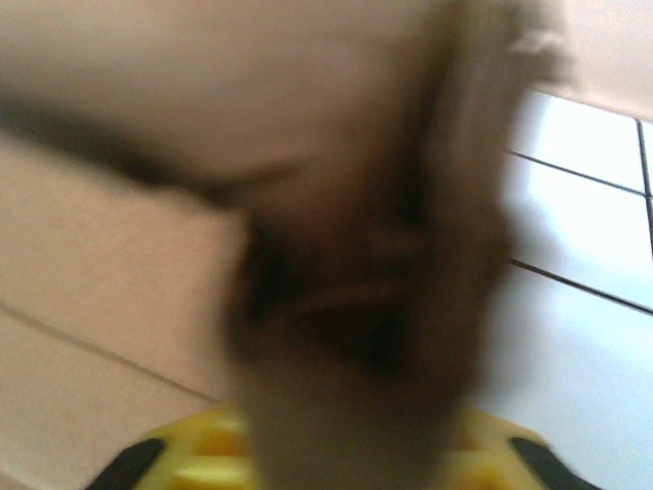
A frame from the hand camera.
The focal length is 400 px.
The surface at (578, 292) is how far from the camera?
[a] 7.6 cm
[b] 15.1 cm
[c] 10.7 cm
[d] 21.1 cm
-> [d]
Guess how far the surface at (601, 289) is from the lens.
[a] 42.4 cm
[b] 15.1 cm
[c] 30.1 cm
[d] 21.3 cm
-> [d]
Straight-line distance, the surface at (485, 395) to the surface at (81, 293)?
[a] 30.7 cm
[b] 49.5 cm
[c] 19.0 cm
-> [c]
